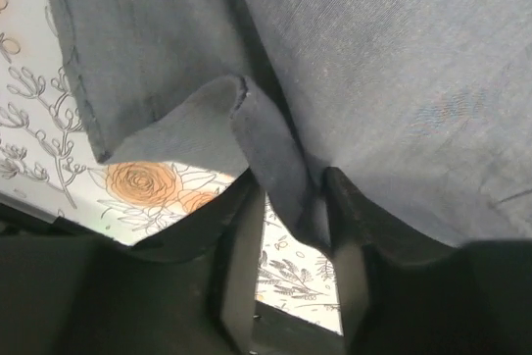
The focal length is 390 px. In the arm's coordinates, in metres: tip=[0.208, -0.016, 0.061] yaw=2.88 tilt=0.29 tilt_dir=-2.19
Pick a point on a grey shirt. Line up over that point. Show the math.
Grey shirt: pixel (277, 154)
Spot straight below the gripper: (294, 173)
Offset right in the image ~ -0.006 m
Offset up in the image ~ 0.015 m
Image right, in the arm's axes = (cos(yaw), sin(yaw)) = (cos(2.88), sin(2.88)) = (-0.966, 0.259)
Image up, in the arm's axes = (-sin(yaw), cos(yaw)) = (-0.259, -0.966)
Move = offset right * image right + offset up * image up = -0.006 * (-0.966, 0.259) + 0.015 * (-0.259, -0.966) = (0.002, -0.016) m
Target = tip + move = (0.208, -0.016) + (0.002, -0.016) = (0.210, -0.032) m
Distance to move = sqrt(0.002**2 + (-0.016)**2) = 0.016 m
Lined up already (within 0.02 m)? 0.016 < 0.02, so yes
